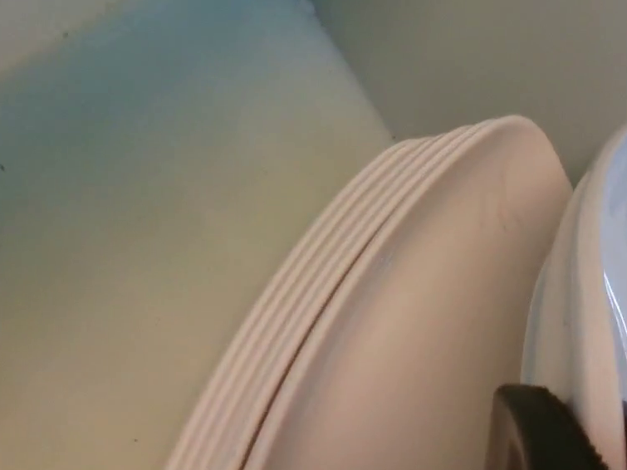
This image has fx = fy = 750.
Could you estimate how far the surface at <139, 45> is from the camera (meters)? 0.240 meters
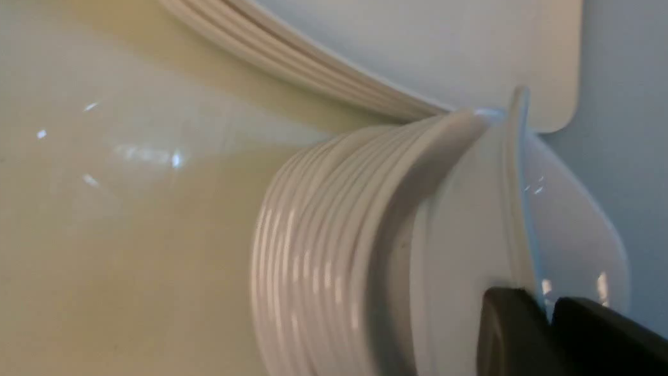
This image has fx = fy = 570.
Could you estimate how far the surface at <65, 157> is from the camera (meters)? 0.213 meters
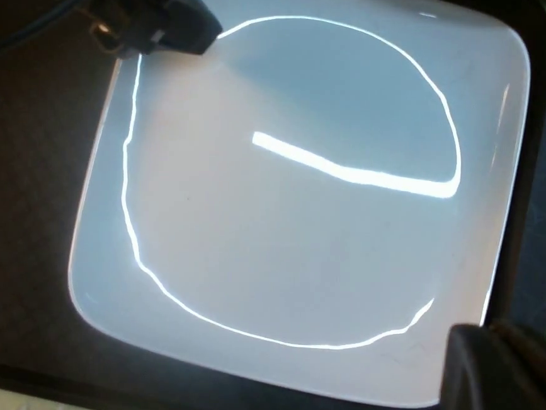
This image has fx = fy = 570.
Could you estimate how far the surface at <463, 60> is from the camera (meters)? 0.344 meters
